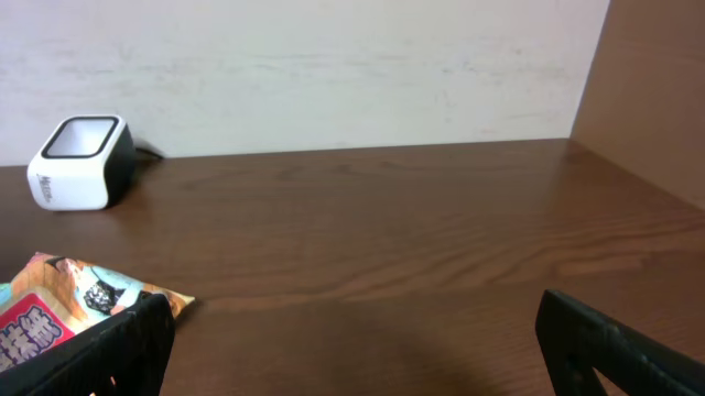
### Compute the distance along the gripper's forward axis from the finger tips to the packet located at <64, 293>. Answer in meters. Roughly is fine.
Approximately 0.13 meters.

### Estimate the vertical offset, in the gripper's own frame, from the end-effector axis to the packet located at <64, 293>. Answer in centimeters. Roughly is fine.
10 centimeters down.

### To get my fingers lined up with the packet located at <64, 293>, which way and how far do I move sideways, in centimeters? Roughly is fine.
21 centimeters left.

